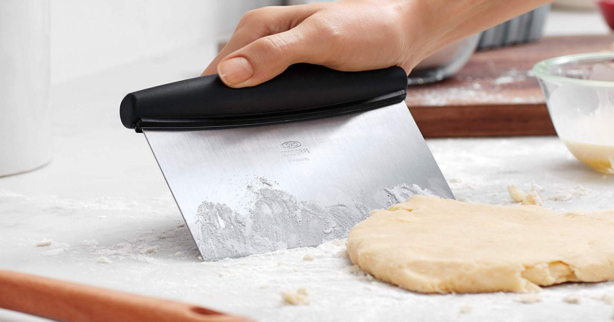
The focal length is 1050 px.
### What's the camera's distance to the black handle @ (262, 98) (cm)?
54.8

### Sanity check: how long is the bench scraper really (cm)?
14.2

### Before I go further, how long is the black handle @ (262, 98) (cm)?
15.0

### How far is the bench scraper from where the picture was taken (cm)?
54.7

